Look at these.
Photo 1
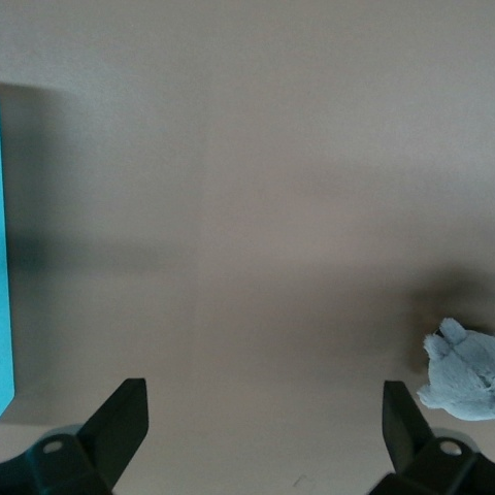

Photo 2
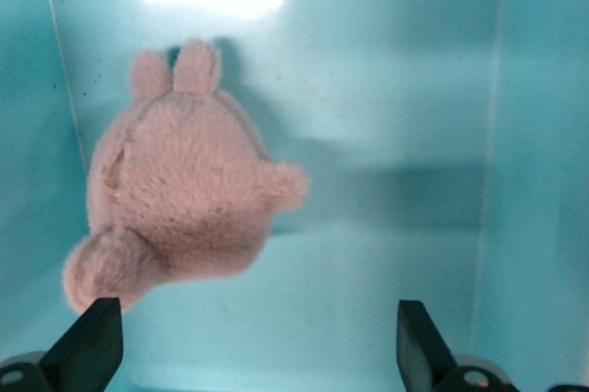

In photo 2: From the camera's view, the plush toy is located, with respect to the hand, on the left.
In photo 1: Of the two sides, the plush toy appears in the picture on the right.
